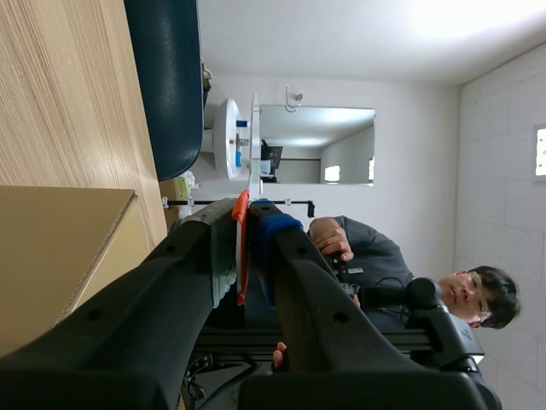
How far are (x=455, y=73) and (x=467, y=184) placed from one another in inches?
32.85

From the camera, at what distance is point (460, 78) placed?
2515mm

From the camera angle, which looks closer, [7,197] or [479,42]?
[7,197]

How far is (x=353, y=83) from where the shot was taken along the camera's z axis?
8.611 feet

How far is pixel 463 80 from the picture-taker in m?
2.568

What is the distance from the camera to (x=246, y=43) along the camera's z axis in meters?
2.118

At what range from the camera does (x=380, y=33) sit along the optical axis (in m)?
1.944

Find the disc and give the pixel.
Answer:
(254, 145)

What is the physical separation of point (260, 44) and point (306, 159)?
3.522ft

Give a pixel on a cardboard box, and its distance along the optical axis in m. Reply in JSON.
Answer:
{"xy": [60, 248], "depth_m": 0.149}

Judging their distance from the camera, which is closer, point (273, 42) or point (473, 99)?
point (273, 42)

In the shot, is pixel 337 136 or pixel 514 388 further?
pixel 337 136

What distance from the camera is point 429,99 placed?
265.5cm

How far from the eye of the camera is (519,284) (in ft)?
6.790

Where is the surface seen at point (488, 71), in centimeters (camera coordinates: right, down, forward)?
(151.2, -94.7, 237.2)

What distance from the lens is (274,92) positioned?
8.567ft

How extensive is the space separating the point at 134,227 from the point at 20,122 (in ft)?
0.448

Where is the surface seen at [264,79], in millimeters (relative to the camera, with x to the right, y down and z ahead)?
(-112, -966, 2601)

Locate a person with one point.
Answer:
(401, 277)

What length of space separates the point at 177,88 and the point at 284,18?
1.541 m
